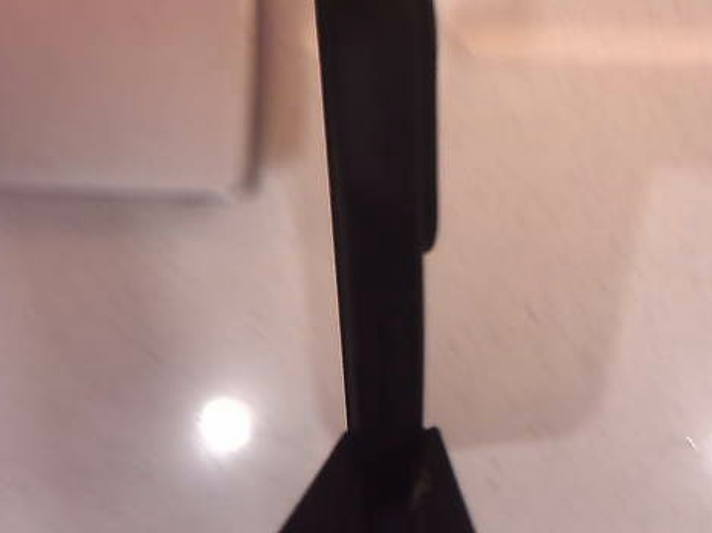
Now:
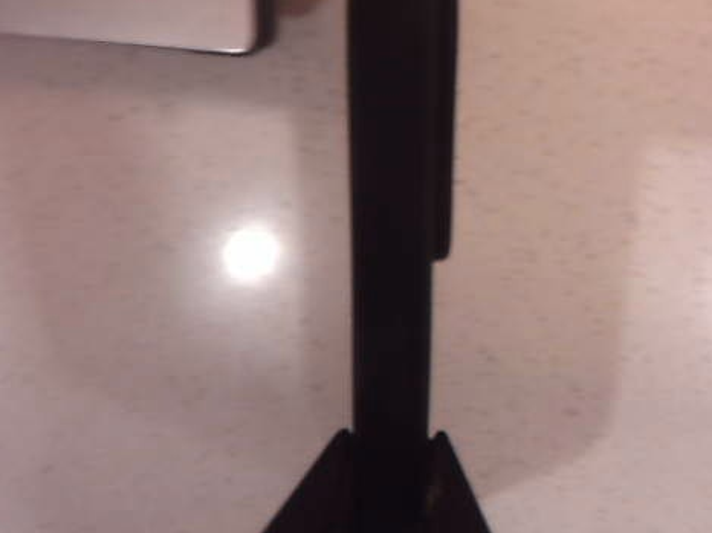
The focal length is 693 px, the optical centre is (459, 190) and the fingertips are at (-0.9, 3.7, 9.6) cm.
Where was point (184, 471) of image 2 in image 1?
out of view
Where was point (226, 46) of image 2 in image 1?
[220, 182]
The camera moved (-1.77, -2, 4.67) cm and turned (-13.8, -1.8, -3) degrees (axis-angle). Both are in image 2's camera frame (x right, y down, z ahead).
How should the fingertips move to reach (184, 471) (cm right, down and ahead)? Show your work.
Same point in image 1: out of view, so can't triangulate
Depth ≈ 20.0 cm
Right of the camera = (x − centre x) × depth / focal length = (184 − 459) × 20.0 / 693 = -7.9 cm
Down from the camera = (y − centre y) × depth / focal length = (471 − 190) × 20.0 / 693 = 8.1 cm
Offset = (right, down, depth) − fingertips = (-7.9, 8.1, 20.0) − (-0.9, 3.7, 9.6) = (-7.0, 4.4, 10.4) cm
If I closed now, would that point be between the fingertips? no
